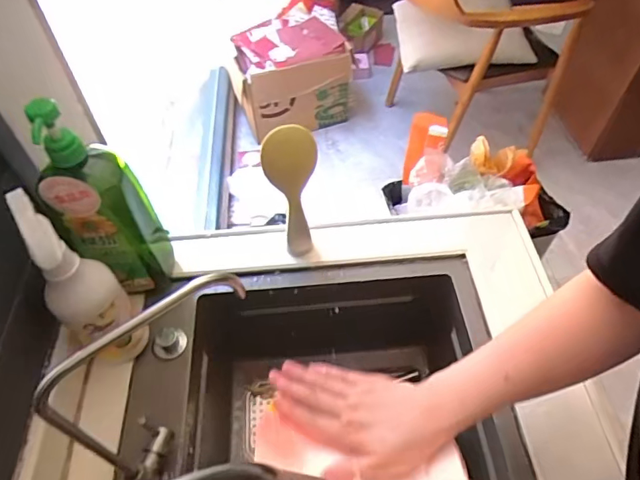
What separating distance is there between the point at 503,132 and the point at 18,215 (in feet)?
6.95

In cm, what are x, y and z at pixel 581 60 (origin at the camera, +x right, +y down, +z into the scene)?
(84.1, -57.9, 154.2)

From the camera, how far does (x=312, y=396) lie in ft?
1.65

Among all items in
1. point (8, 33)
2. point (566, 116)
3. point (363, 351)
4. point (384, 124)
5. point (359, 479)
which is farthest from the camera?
point (384, 124)

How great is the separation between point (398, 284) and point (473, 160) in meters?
0.31

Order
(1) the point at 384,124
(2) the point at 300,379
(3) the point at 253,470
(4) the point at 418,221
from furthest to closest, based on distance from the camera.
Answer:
1. (1) the point at 384,124
2. (4) the point at 418,221
3. (2) the point at 300,379
4. (3) the point at 253,470

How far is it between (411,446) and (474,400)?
7.2 cm

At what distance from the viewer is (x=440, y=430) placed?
0.44 metres

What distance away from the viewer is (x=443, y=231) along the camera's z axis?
2.327ft

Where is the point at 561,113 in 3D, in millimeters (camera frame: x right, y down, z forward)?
(857, -451, 1701)

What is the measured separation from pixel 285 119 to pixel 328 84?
226 mm

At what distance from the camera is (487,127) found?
214.9 cm

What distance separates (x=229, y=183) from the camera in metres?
1.80

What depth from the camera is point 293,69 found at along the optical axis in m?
1.79

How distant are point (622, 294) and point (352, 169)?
5.309 ft

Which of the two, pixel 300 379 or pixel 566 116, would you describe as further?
pixel 566 116

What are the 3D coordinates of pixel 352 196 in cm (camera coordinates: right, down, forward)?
(13.4, -17.9, 196.9)

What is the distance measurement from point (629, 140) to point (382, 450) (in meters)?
2.12

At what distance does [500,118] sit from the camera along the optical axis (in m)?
2.13

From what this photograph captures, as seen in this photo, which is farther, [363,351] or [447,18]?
[447,18]

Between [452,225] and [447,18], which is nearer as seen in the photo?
[452,225]

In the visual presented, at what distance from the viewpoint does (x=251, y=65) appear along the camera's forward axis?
1883mm

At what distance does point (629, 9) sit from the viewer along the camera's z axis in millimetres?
1466
